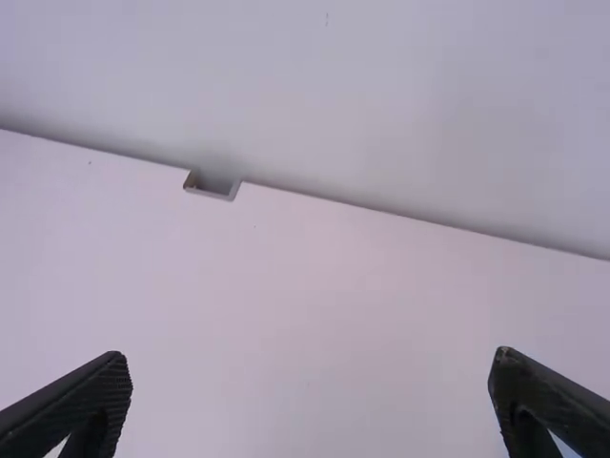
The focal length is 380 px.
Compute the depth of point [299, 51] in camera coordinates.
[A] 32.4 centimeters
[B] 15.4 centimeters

A

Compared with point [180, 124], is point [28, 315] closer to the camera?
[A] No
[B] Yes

B

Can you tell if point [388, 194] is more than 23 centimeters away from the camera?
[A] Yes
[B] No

A

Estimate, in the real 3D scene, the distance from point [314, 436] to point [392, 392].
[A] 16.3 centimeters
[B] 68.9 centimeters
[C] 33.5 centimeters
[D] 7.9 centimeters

D

